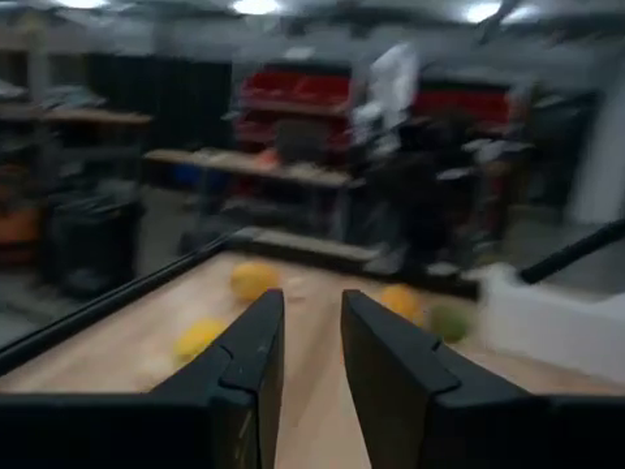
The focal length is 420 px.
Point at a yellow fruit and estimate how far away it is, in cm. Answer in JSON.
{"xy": [255, 278], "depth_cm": 60.2}
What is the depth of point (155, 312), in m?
0.556
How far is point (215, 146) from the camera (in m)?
3.917
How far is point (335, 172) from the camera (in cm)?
318.9
